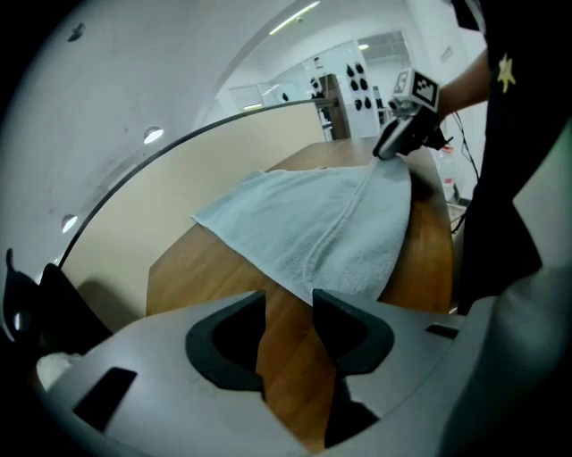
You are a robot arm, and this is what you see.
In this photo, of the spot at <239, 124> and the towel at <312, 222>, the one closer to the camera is the towel at <312, 222>.
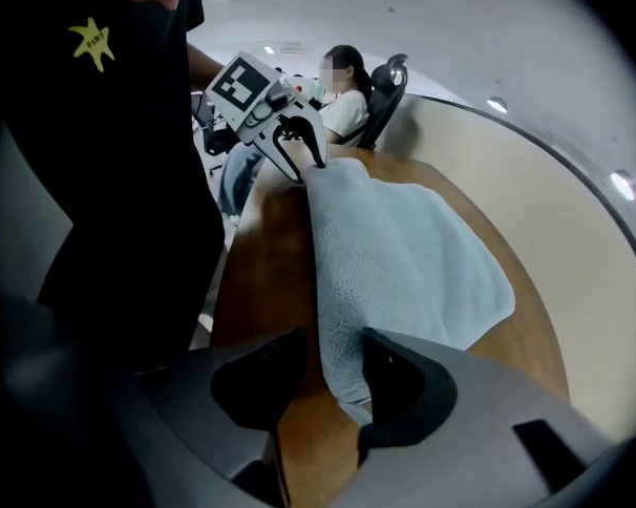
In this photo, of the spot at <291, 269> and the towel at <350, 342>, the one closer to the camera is the towel at <350, 342>.
